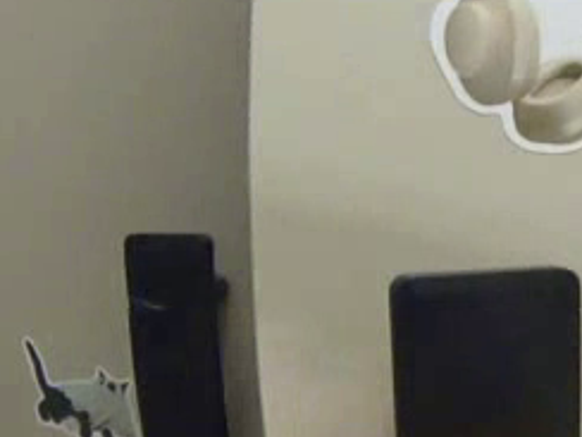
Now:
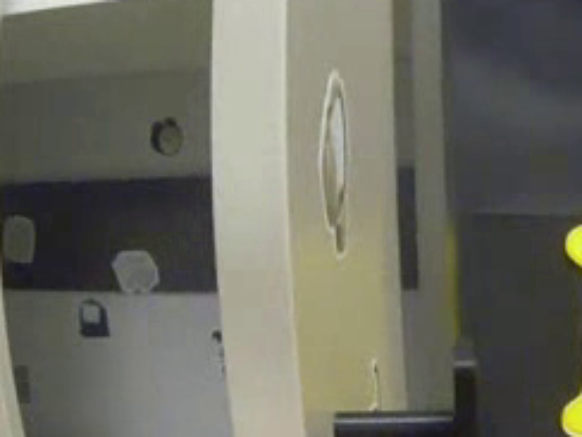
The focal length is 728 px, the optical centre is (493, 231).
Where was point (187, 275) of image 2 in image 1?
hidden
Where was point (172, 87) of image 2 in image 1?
hidden
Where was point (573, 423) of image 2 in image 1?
out of view
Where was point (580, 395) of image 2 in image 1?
out of view
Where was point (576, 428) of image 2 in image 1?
out of view
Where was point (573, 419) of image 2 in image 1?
out of view
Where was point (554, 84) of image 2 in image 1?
out of view
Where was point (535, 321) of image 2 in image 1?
out of view
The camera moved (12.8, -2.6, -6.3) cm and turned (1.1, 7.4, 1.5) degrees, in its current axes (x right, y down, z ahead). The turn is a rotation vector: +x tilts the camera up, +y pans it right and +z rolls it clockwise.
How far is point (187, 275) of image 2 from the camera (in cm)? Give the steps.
In image 1: hidden, so can't triangulate
Estimated depth ≈ 59.0 cm
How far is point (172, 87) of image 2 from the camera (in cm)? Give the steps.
In image 1: hidden, so can't triangulate
Estimated depth ≈ 57.3 cm
